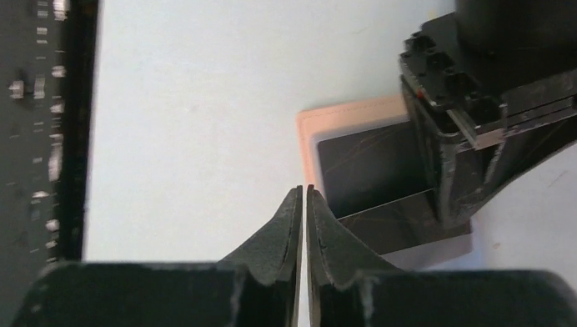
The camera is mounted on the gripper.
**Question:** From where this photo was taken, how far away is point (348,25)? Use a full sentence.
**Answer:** Point (348,25) appears at a camera distance of 18.7 centimetres.

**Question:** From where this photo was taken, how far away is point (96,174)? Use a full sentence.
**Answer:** Point (96,174) appears at a camera distance of 19.5 centimetres.

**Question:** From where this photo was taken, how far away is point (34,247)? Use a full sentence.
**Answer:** Point (34,247) appears at a camera distance of 20.0 centimetres.

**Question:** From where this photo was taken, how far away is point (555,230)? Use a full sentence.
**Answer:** Point (555,230) appears at a camera distance of 22.8 centimetres.

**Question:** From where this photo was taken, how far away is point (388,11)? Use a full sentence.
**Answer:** Point (388,11) appears at a camera distance of 18.7 centimetres.

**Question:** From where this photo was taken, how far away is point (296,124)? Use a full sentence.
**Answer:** Point (296,124) appears at a camera distance of 19.6 centimetres.

